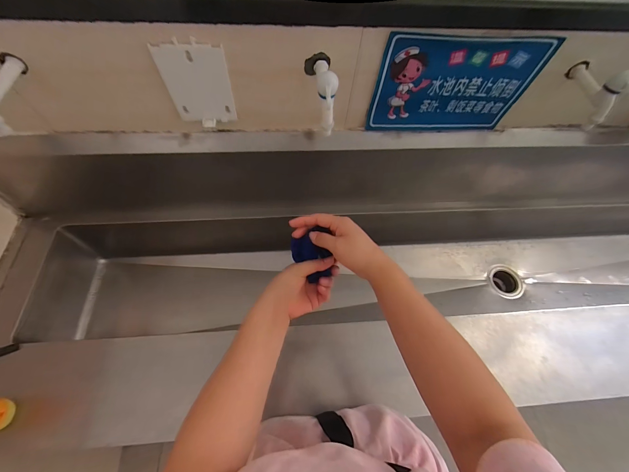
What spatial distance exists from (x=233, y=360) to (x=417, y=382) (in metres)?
0.23

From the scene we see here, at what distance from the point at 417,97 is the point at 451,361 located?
0.49 meters

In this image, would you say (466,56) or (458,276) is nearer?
(466,56)

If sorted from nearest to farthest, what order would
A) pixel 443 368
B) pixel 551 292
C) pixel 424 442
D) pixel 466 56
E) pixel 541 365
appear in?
pixel 443 368 → pixel 424 442 → pixel 466 56 → pixel 541 365 → pixel 551 292

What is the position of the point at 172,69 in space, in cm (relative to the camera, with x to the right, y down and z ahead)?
(-24.1, -28.2, 48.5)

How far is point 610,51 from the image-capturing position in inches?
24.38

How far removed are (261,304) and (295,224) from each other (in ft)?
0.42

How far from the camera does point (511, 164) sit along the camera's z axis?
0.78 m

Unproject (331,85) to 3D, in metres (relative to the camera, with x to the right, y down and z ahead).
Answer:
(0.025, -0.223, 0.422)

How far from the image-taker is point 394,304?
38.2 cm

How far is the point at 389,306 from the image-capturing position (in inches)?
15.27

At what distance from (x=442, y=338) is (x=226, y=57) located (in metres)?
0.53

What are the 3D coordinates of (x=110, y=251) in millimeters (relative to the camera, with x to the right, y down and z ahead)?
(-679, 51, 953)

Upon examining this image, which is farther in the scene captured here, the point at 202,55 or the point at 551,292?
the point at 551,292

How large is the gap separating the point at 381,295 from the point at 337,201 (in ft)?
1.45

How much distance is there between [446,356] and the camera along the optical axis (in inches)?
13.16

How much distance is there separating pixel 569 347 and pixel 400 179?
577 mm

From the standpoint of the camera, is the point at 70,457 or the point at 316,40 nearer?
the point at 316,40

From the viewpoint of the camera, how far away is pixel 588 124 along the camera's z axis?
0.54 m

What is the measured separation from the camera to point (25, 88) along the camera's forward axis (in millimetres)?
517

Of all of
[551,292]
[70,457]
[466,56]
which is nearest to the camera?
[466,56]

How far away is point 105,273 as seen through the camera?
89.0cm

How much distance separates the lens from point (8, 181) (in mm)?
672
